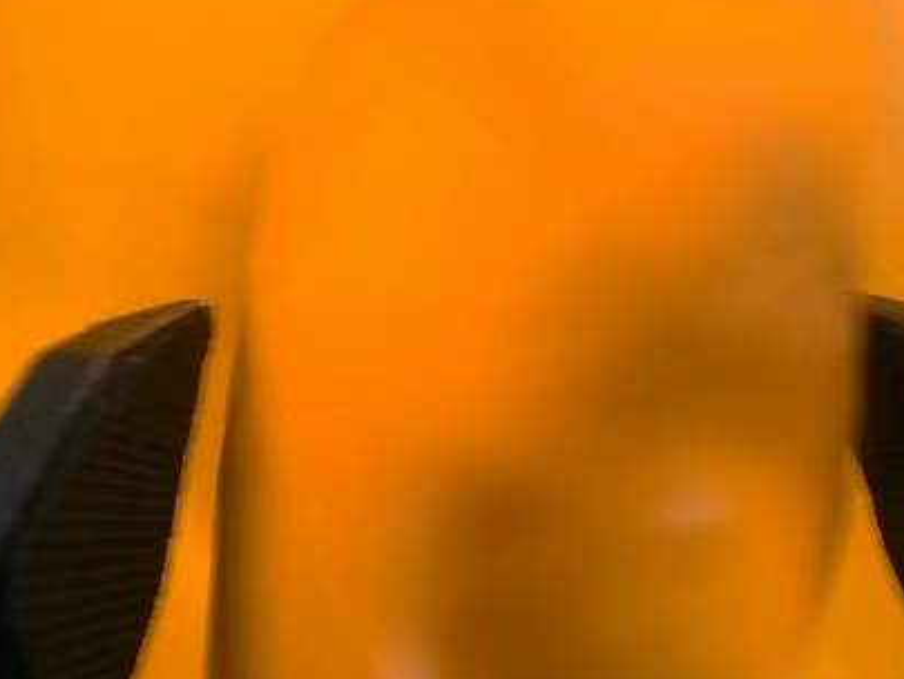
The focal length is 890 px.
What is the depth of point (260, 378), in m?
0.079
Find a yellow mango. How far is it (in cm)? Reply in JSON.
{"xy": [554, 327], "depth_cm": 7.2}
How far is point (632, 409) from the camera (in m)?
0.072
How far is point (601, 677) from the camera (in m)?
0.069
